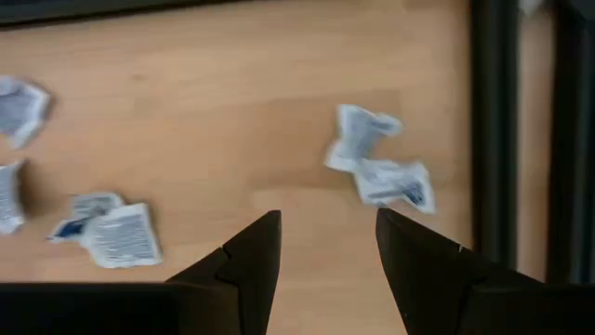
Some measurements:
Q1. In its own camera frame, must the tool tip rise or drop to point straight at the small white packet @ (x=23, y=98)?
A1. Up.

Q2. Would a move to the left bring the gripper in line with the small white packet @ (x=23, y=98)?
A2. Yes.

Q3. In the approach direction, what's the distance between the fingertips and the small white packet @ (x=23, y=98)? In centimeters, please. A rough figure will do.
A3. 11 cm.

